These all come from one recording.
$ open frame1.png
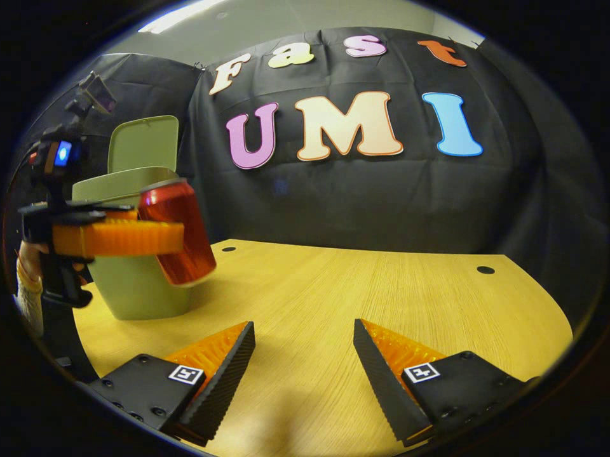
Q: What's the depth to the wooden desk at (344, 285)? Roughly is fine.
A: In camera coordinates, the wooden desk at (344, 285) has a depth of 0.42 meters.
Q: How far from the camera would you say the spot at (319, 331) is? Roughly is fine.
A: The distance between the lens and the spot at (319, 331) is 0.26 meters.
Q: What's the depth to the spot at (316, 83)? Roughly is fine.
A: From the viewpoint of this photo, the spot at (316, 83) is 0.59 meters away.
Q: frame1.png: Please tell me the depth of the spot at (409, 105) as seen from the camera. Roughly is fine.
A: The z-distance from the camera to the spot at (409, 105) is 0.47 meters.
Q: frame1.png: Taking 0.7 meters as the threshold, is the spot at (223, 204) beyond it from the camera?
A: Yes
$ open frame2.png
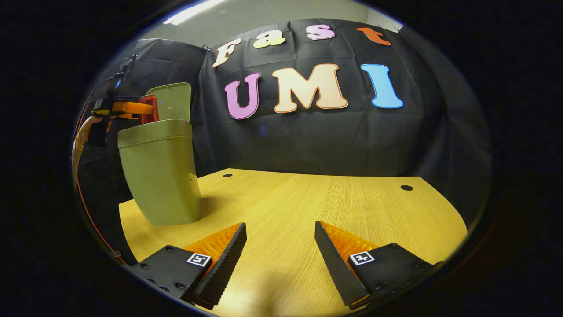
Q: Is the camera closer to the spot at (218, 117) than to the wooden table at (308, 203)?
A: No
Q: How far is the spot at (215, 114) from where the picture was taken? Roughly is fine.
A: The distance from the camera to the spot at (215, 114) is 0.88 meters.
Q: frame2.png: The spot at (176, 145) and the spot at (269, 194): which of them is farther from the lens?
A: Of the spot at (176, 145) and the spot at (269, 194), the more distant from the viewpoint is the spot at (269, 194).
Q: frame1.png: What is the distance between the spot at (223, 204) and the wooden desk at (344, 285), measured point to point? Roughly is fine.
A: The 3D distance between the spot at (223, 204) and the wooden desk at (344, 285) comes to 0.75 meters.
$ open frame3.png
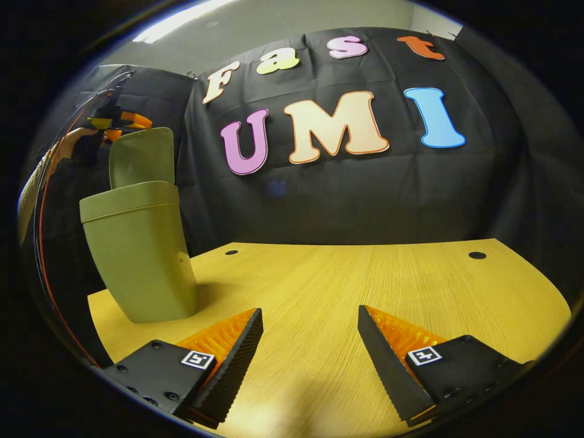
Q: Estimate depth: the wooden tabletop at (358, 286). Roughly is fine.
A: The range from the camera to the wooden tabletop at (358, 286) is 0.37 meters.
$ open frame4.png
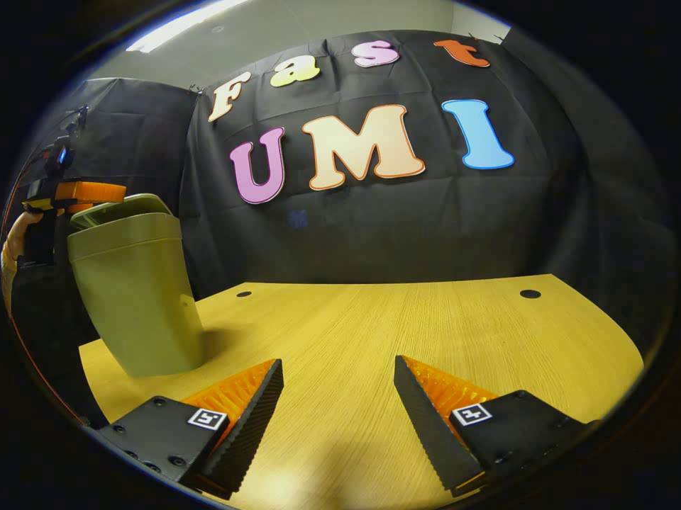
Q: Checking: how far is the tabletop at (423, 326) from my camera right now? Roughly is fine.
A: The tabletop at (423, 326) sits 0.38 meters from the camera.
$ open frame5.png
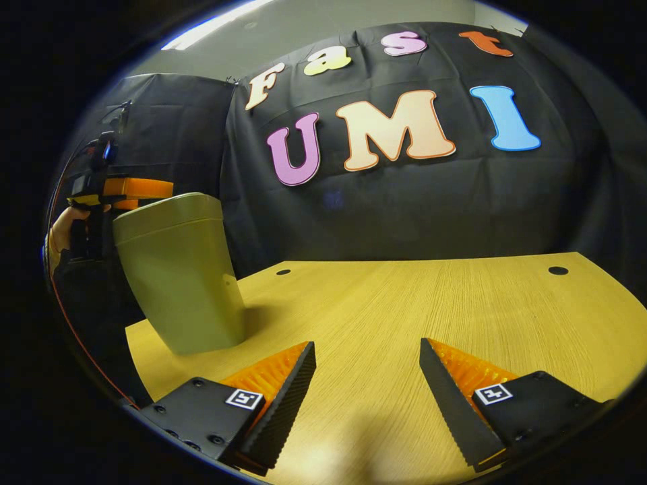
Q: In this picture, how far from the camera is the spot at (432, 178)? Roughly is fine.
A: From the lens, the spot at (432, 178) is about 0.53 meters away.
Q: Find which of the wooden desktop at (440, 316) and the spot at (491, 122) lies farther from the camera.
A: Of the wooden desktop at (440, 316) and the spot at (491, 122), the one farther from the camera is the spot at (491, 122).
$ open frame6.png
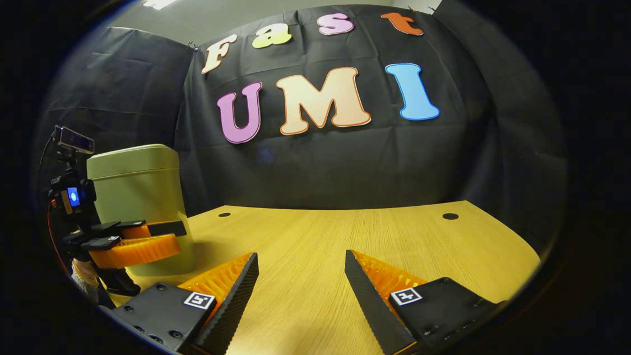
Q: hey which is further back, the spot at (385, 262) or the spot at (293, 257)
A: For the spot at (385, 262) versus the spot at (293, 257), the deeper object is the spot at (293, 257).
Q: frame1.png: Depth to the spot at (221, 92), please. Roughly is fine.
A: The spot at (221, 92) sits 0.79 meters from the camera.
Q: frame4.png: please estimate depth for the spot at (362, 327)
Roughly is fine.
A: From where the picture was taken, the spot at (362, 327) is about 0.42 meters away.
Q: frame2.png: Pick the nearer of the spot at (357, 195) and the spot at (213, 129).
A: When the spot at (357, 195) and the spot at (213, 129) are compared by distance to the camera, the closer is the spot at (357, 195).
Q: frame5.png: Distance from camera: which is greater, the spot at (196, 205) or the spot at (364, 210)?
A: Measured from the camera, the farther of the spot at (196, 205) and the spot at (364, 210) is the spot at (364, 210).
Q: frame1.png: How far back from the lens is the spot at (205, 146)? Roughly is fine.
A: Measured from the camera, the spot at (205, 146) is 0.88 meters away.
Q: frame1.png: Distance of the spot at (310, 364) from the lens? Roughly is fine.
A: The z-distance from the camera to the spot at (310, 364) is 0.19 meters.
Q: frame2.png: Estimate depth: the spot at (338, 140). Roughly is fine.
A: The z-distance from the camera to the spot at (338, 140) is 0.58 meters.
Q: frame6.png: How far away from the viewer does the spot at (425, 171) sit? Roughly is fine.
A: The distance between the camera and the spot at (425, 171) comes out to 0.57 meters.
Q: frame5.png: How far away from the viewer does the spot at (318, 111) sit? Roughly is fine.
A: The z-distance from the camera to the spot at (318, 111) is 0.69 meters.
